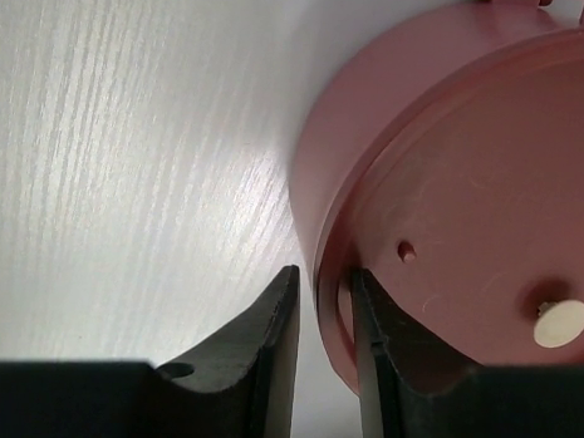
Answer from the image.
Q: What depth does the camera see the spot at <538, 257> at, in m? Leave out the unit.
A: 0.151
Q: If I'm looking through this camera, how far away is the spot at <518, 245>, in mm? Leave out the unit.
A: 148
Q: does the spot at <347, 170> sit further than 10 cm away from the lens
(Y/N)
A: Y
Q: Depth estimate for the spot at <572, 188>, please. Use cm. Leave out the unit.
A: 13.9
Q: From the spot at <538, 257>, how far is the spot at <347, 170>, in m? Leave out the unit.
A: 0.072
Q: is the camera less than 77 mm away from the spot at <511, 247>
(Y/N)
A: N
